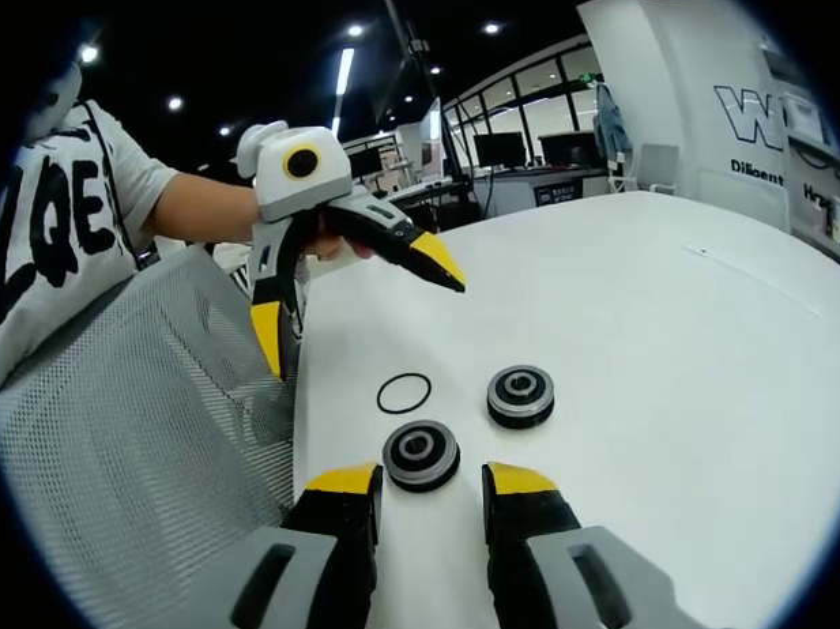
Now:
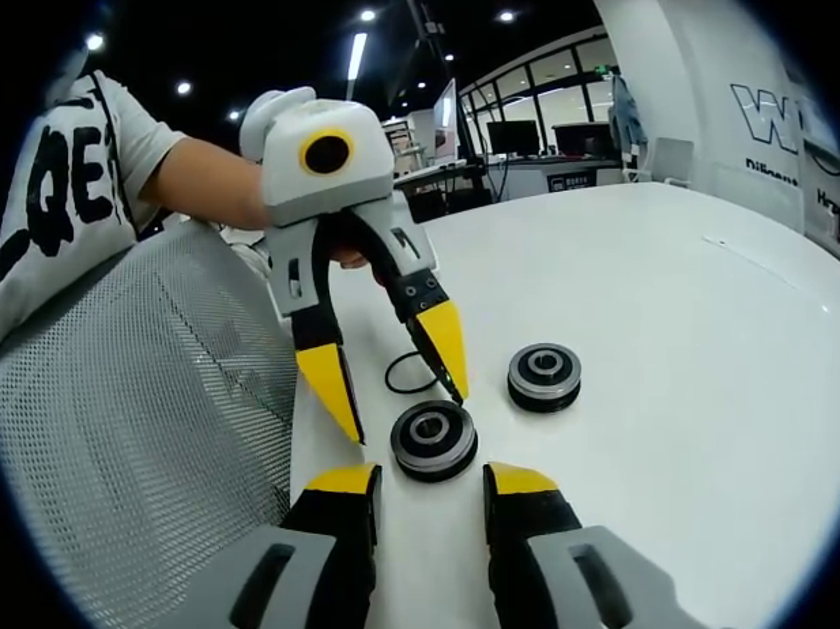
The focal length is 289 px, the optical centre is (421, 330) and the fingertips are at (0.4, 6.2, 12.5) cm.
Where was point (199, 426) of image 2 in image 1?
[208, 449]
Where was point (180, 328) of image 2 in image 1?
[185, 356]
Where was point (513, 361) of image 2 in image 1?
[491, 383]
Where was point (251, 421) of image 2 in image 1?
[255, 444]
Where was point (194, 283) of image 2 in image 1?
[194, 311]
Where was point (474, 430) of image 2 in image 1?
[456, 446]
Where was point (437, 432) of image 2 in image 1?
[423, 448]
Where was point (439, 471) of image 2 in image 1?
[427, 482]
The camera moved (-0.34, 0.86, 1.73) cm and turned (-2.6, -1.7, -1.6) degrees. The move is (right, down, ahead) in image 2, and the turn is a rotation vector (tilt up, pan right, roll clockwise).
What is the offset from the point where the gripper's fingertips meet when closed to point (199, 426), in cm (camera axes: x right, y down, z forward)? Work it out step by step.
In image 1: (208, 449)
Lens distortion: too large to triangulate
Depth ≈ 13.4 cm
Right of the camera ≈ -14.0 cm
Down from the camera ≈ 6.1 cm
From the fingertips = (right, down, depth) - fingertips = (-14.0, 6.1, 13.4) - (0.4, 6.2, 12.5) = (-14.4, -0.1, 0.9) cm
Would closing now pinch that exact spot? no
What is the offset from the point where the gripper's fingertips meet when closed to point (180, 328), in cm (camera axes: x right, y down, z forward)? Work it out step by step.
In image 1: (185, 356)
Lens distortion: large, but it has little effect on this depth
Corrected for the turn = (185, 356) rotated by (2.6, 1.7, 1.6) degrees = (199, 336)
Disparity in x = 199 - 180 = 19 px
Pixels from centre = 199 - 421 = -222 px
Depth = (focal length × move right - pixels from centre × move ahead) / disparity = (289 × (-0.34) - (-222) × 1.73) / 19 = (-98.26 - (-384.06)) / 19 = 285.8 / 19 = 15.0 cm
Right of the camera ≈ -17.0 cm
Down from the camera ≈ -0.1 cm
From the fingertips = (right, down, depth) - fingertips = (-17.0, -0.1, 15.0) - (0.4, 6.2, 12.5) = (-17.4, -6.3, 2.5) cm
Would closing now pinch that exact spot? no
